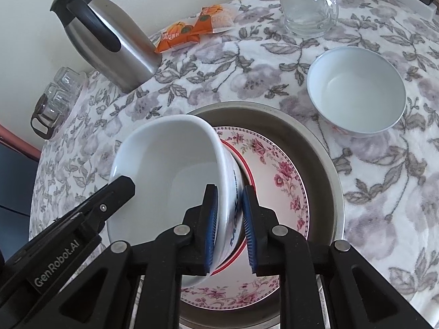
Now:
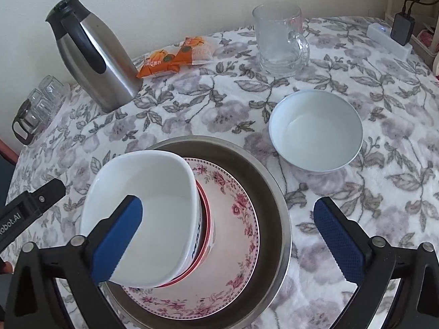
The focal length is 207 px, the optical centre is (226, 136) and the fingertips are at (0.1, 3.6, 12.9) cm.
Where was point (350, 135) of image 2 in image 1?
[392, 93]
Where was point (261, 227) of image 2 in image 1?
[310, 198]
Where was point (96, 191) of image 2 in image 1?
[118, 170]
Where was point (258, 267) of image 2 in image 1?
[308, 246]
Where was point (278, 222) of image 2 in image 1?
[329, 192]
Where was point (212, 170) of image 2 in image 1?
[250, 138]
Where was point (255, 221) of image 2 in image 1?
[302, 192]
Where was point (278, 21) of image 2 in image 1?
out of view
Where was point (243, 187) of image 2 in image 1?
[287, 154]
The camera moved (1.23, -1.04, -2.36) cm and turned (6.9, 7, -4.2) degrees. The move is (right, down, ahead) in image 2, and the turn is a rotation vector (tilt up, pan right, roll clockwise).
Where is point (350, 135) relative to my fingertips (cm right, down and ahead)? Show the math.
Same point in image 1: (392, 93)
Lens distortion: too large to triangulate
Depth by eye ≈ 21.9 cm
Right of the camera ≈ 15.2 cm
Down from the camera ≈ -0.2 cm
Offset = (right, down, depth) − fingertips = (15.2, -0.2, 21.9) − (0.1, 3.6, 12.9) = (15.1, -3.8, 9.0) cm
Would closing now pinch that exact spot? no
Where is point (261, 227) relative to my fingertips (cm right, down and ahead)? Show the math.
Same point in image 1: (310, 198)
Lens distortion: too large to triangulate
Depth by eye ≈ 17.4 cm
Right of the camera ≈ 3.2 cm
Down from the camera ≈ 8.3 cm
Offset = (right, down, depth) − fingertips = (3.2, 8.3, 17.4) − (0.1, 3.6, 12.9) = (3.1, 4.7, 4.5) cm
Would closing now pinch that exact spot? no
